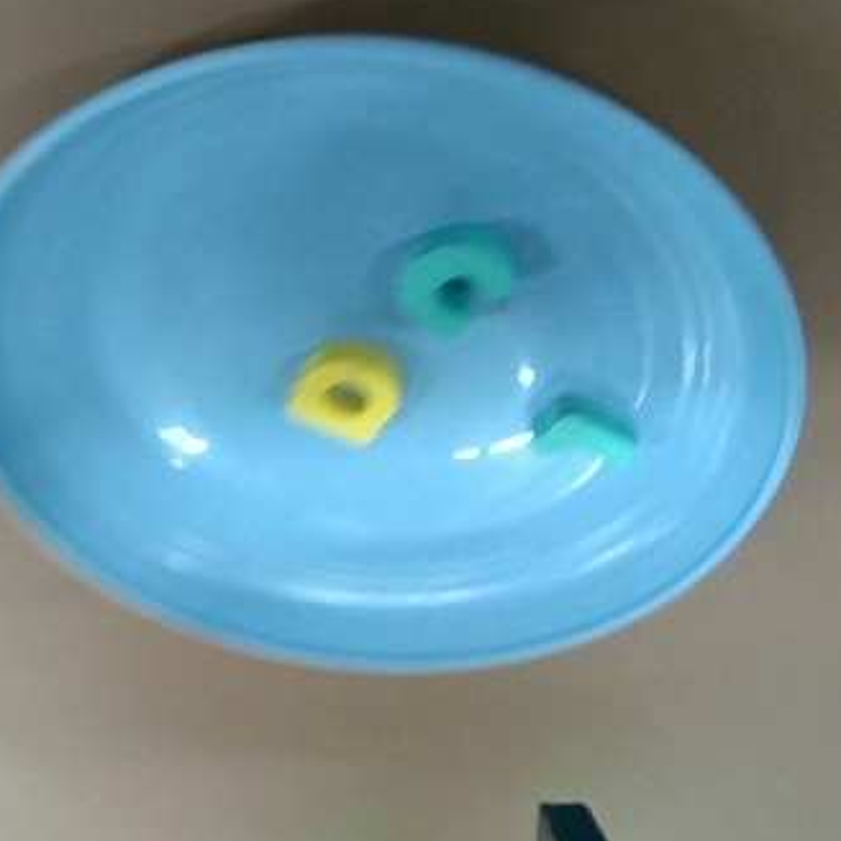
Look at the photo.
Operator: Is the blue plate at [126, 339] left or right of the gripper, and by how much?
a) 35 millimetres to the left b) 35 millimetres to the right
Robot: a)
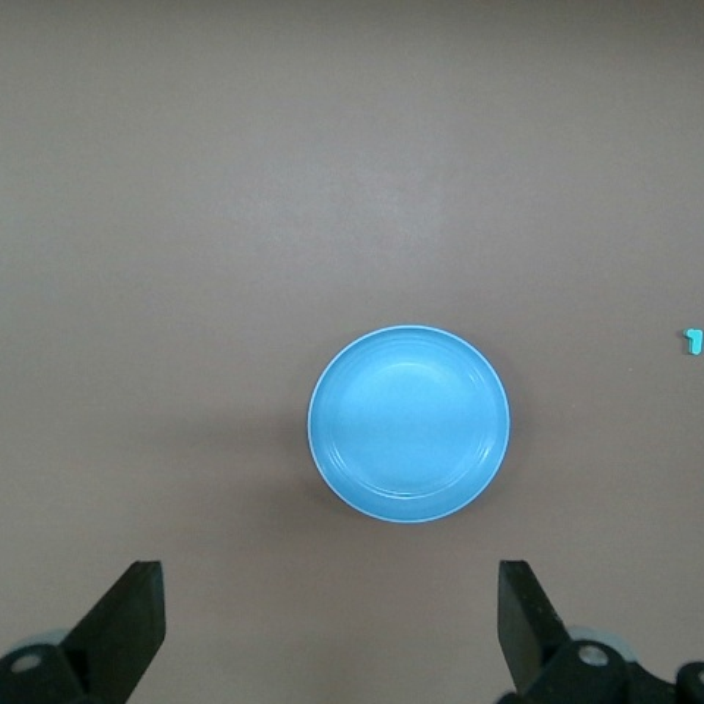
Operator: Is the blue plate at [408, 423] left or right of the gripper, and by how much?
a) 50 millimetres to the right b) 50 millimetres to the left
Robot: a)
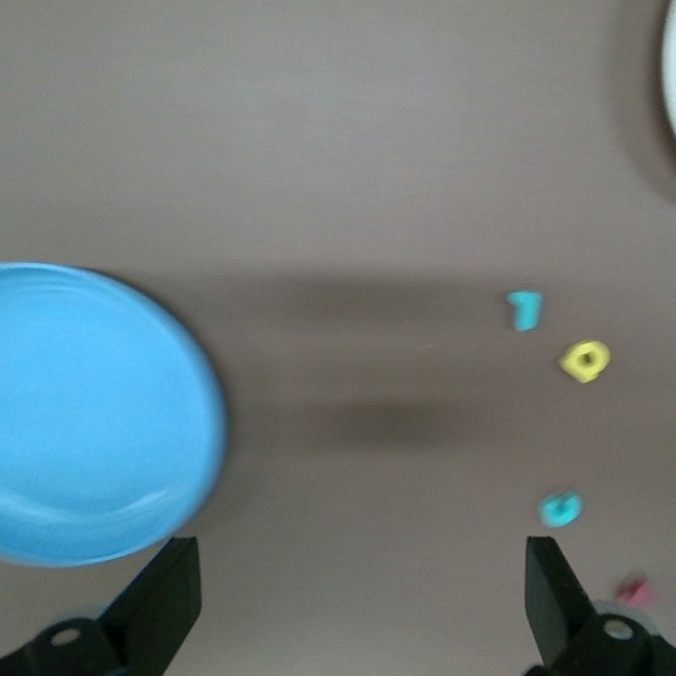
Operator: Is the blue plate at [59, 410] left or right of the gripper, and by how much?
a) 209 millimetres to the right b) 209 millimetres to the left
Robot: b)
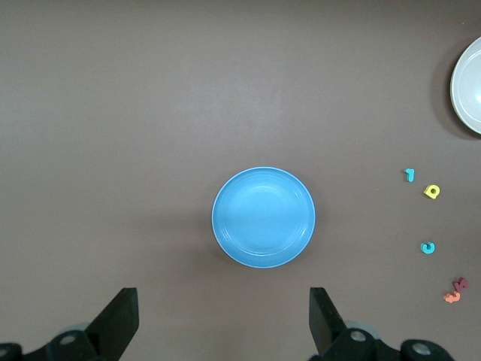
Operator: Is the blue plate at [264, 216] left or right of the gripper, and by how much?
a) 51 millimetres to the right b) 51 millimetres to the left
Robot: a)
